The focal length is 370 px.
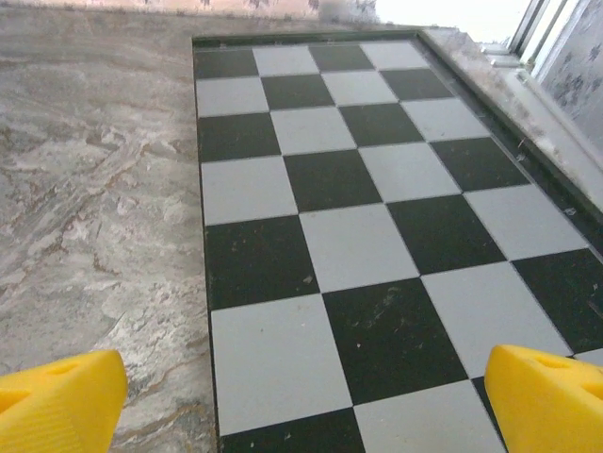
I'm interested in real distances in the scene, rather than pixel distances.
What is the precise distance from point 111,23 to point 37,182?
234mm

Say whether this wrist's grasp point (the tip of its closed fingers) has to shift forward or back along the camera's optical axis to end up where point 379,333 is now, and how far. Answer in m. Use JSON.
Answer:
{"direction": "forward", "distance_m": 0.034}

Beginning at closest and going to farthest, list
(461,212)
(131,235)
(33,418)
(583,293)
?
(33,418)
(583,293)
(461,212)
(131,235)

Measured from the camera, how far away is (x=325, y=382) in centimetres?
11.6

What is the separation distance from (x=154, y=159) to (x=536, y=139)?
0.278 m

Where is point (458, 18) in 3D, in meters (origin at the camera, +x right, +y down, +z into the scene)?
(0.178, -0.238, 0.417)

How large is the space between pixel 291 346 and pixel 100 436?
58mm

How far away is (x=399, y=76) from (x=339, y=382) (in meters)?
0.203

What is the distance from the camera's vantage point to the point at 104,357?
86 millimetres

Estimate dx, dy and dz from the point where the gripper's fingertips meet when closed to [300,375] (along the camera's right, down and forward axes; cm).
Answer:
(-0.2, 1.2, 2.4)

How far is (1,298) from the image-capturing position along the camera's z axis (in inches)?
6.69

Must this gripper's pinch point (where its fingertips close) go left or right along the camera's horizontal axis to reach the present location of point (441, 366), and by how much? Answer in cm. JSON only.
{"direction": "right", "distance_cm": 4.5}

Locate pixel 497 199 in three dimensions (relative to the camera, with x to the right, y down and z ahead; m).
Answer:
(0.092, -0.013, 0.173)

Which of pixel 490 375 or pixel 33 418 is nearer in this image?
pixel 33 418

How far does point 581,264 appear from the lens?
0.151m

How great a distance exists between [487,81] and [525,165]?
0.185 metres

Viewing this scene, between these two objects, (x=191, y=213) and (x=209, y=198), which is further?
(x=191, y=213)

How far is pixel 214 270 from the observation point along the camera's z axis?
0.140m

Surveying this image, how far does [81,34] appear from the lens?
1.139 feet

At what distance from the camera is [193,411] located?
0.474 ft

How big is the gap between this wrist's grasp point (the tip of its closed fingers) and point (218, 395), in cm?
3.6

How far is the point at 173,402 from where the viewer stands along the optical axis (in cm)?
14.6

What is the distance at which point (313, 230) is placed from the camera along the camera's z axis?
0.155 m

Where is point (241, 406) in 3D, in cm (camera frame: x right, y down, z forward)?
(-1.8, 5.4, 11.0)

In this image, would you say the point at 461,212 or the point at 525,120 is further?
the point at 525,120

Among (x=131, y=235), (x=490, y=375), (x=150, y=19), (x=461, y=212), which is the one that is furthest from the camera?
(x=150, y=19)

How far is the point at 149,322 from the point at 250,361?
0.235 ft
